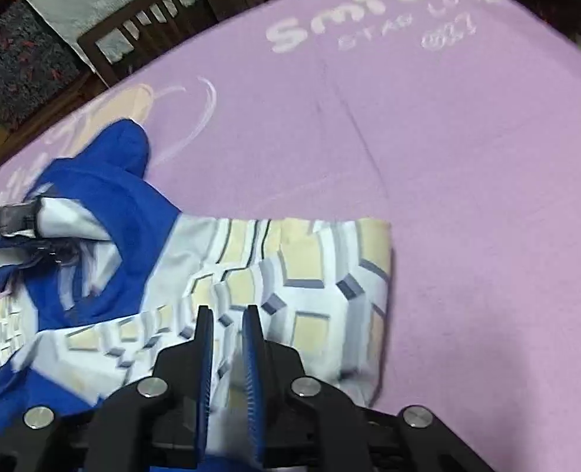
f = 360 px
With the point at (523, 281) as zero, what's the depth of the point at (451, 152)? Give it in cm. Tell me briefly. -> It's 5.7 centimetres deeper.
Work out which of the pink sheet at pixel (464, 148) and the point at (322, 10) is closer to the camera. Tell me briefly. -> The pink sheet at pixel (464, 148) is closer.
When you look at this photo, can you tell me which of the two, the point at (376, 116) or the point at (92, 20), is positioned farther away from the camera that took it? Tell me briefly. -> The point at (92, 20) sits farther back.
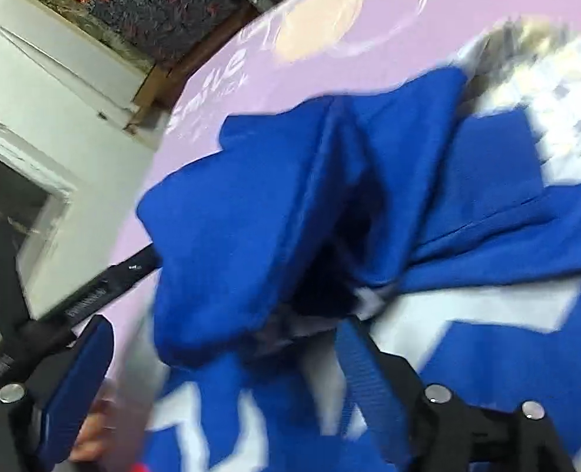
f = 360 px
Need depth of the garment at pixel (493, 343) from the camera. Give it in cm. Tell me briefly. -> It's about 14.5 centimetres away.
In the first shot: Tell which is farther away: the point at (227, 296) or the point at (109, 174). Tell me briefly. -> The point at (109, 174) is deeper.
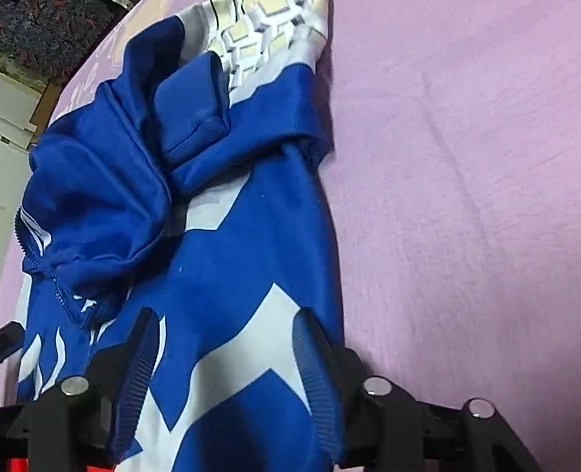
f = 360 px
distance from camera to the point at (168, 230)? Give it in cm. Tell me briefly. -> 20.1 centimetres.
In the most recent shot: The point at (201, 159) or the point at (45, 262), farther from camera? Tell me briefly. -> the point at (45, 262)
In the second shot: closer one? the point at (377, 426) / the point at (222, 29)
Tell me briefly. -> Pretty sure it's the point at (377, 426).
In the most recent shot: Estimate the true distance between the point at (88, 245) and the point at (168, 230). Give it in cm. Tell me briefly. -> Estimated: 5.6 centimetres.
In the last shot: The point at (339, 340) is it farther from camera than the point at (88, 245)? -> No
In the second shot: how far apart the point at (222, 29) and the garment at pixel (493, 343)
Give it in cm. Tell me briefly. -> I get 138.5 centimetres.
